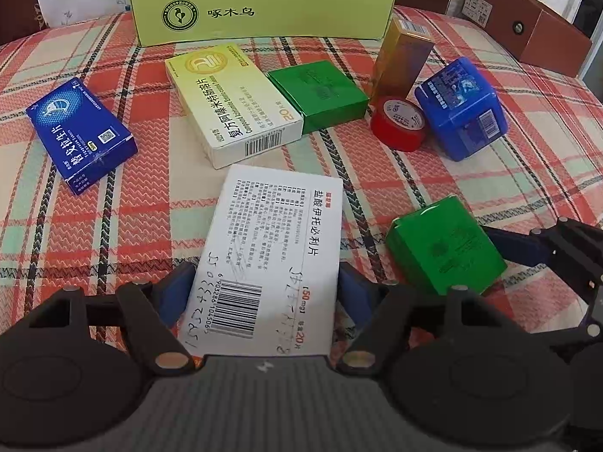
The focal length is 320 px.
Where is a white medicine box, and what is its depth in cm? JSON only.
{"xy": [269, 243], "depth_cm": 14.2}
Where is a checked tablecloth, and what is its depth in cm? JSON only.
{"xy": [13, 201], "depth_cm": 17.5}
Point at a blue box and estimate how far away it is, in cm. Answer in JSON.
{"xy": [81, 132], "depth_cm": 19.3}
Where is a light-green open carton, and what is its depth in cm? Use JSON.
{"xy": [261, 4], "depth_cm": 27.4}
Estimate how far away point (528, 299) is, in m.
0.153
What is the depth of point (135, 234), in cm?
17.1
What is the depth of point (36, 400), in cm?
3.9
